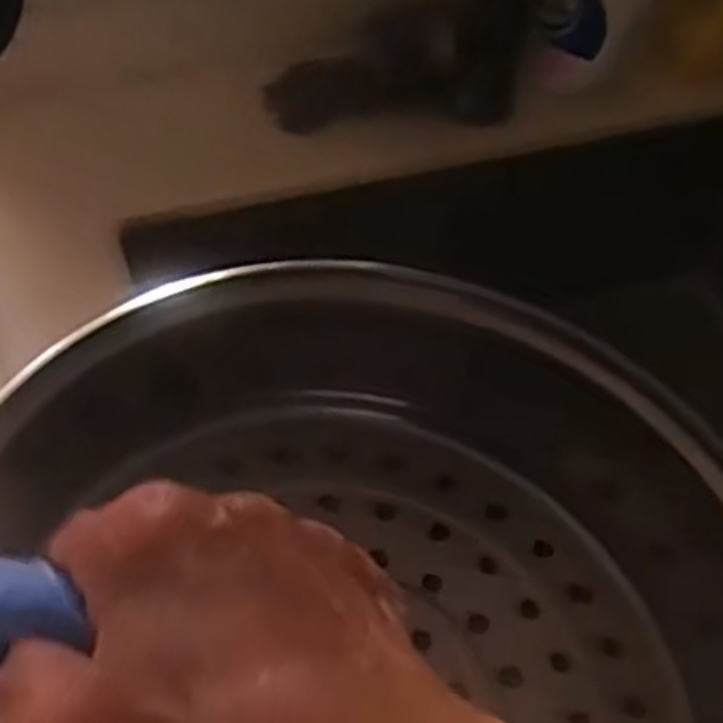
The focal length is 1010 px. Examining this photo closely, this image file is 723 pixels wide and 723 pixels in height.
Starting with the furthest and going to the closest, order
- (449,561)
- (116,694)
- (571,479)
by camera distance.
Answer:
(571,479) → (449,561) → (116,694)

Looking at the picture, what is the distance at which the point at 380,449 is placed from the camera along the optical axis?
40.3 centimetres

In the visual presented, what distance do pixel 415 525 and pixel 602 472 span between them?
94 mm

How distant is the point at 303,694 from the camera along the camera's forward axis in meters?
0.168

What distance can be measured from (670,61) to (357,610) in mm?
647

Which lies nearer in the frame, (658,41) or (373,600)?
(373,600)

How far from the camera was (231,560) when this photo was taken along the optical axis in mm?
189

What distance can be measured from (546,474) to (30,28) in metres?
0.444

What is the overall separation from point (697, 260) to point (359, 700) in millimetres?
765

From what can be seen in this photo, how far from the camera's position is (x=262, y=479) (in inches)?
15.03

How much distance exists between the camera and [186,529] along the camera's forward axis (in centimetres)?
18.9

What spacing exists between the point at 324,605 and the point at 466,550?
19.8 cm

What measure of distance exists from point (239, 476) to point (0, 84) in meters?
0.394

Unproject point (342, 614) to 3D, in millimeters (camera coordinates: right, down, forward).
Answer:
(-4, 49, 194)

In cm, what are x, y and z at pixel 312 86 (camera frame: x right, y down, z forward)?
(-3.3, -18.4, 68.2)

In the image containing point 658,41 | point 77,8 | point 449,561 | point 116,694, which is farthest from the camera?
point 658,41

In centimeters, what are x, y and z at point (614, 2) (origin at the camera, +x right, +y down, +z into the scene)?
(16.2, -23.0, 66.3)

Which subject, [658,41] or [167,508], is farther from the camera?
[658,41]

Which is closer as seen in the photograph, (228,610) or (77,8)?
(228,610)

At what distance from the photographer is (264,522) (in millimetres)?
204

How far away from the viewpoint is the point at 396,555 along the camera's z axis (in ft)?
1.230

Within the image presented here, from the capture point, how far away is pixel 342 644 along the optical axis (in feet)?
0.609

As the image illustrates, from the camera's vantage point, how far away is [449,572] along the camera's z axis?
0.375m
